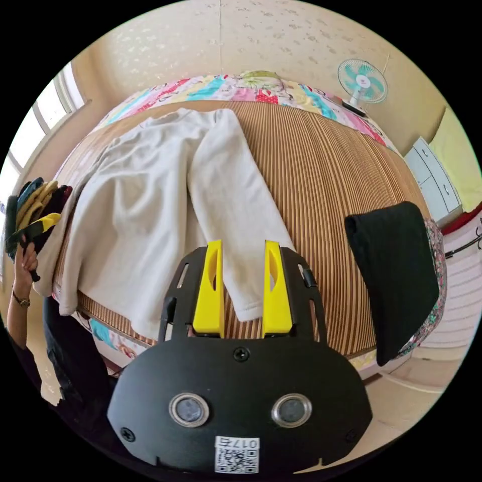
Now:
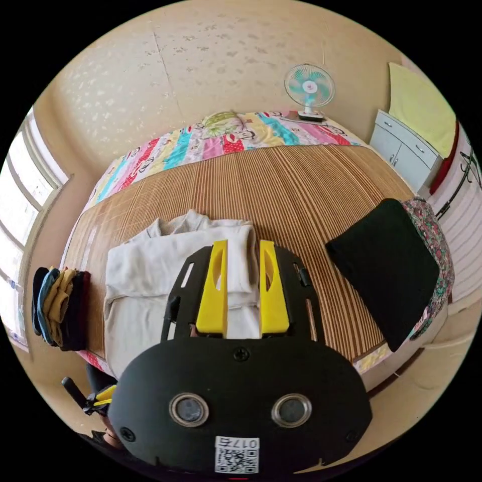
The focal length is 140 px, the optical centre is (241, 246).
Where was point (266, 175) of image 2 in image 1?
[297, 131]
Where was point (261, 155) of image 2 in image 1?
[296, 114]
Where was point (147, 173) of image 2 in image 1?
[167, 102]
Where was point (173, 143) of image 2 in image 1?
[204, 84]
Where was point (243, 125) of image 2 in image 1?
[283, 87]
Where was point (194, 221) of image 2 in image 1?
[203, 145]
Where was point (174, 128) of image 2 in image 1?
[209, 73]
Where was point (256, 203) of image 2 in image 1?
[279, 149]
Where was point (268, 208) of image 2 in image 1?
[292, 158]
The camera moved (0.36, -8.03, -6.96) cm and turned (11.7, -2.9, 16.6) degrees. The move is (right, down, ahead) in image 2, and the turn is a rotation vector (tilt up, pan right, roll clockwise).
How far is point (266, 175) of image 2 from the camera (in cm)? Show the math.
In image 1: (297, 131)
Lens distortion: too large to triangulate
Depth by eye: about 50.9 cm
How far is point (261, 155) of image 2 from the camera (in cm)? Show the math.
In image 1: (296, 114)
Lens distortion: too large to triangulate
Depth by eye: about 58.8 cm
